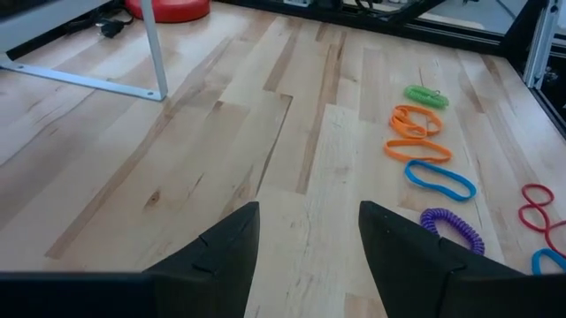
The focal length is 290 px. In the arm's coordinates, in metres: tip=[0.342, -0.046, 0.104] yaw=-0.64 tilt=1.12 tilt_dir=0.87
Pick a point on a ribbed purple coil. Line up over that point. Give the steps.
Ribbed purple coil: at (437, 213)
Going straight down, the gripper lands at: (280, 310)
Offset right in the image ≈ 0.144 m
Offset up in the image ≈ 0.085 m
Image right, in the arm's axes = (cos(yaw), sin(yaw)) = (cos(-0.64), sin(-0.64)) = (0.802, -0.597)
Image up, in the arm's axes = (-sin(yaw), cos(yaw)) = (0.597, 0.802)
Move = offset right × image right + offset up × image up = 0.144 × (0.802, -0.597) + 0.085 × (0.597, 0.802) = (0.166, -0.018) m
Target = tip + move = (0.342, -0.046) + (0.166, -0.018) = (0.508, -0.064) m
Distance to move = √(0.166² + (-0.018)²) = 0.167 m
Lined up already (within 0.02 m)? 0.167 ≥ 0.02, so no
